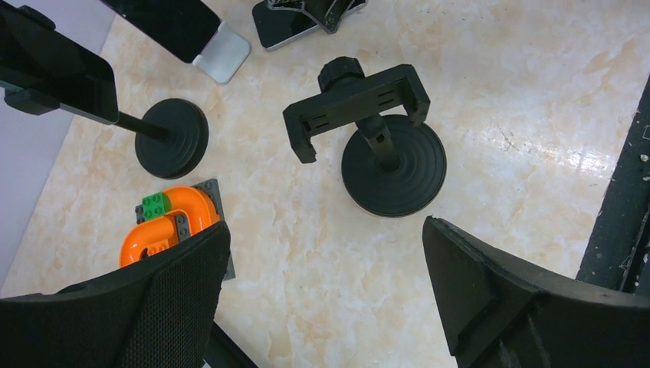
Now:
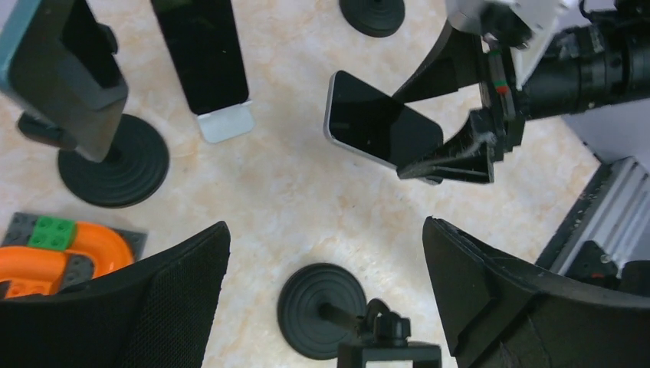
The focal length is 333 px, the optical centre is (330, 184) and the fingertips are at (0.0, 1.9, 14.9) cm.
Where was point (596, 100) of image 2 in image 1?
out of view
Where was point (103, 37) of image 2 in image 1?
[28, 16]
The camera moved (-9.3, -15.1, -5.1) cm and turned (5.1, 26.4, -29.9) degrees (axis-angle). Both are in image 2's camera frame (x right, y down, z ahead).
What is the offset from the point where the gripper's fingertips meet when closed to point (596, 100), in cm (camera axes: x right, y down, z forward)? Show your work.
In image 1: out of view, so can't triangulate
Depth ≈ 21.3 cm
Right of the camera ≈ 17.3 cm
Down from the camera ≈ -5.4 cm
Offset = (right, down, depth) − fingertips = (17.3, -5.4, 21.3) − (0.0, 1.9, 14.9) = (17.3, -7.3, 6.4) cm
Would the fingertips close on that exact spot? no
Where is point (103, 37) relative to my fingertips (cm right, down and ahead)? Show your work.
In image 1: (28, 16)
Lens distortion: small
Corrected for the turn = (28, 16) rotated by (-5.1, -26.4, 29.9) degrees = (-151, -304)
Shift in y = -304 − 37 = -341 px
Pixels from centre = -304 − 184 = -488 px
Depth = (focal length × move down − pixels from centre × move ahead) ÷ shift = (333 × (-15.1) − (-488) × (-5.1)) ÷ (-341) = (-5028.3 − 2488.8) ÷ (-341) = -7517.1 ÷ (-341) = 22.0 cm
Right of the camera ≈ -15.2 cm
Down from the camera ≈ -9.9 cm
Offset = (right, down, depth) − fingertips = (-15.2, -9.9, 22.0) − (0.0, 1.9, 14.9) = (-15.2, -11.8, 7.1) cm
Would the fingertips close on that exact spot? no
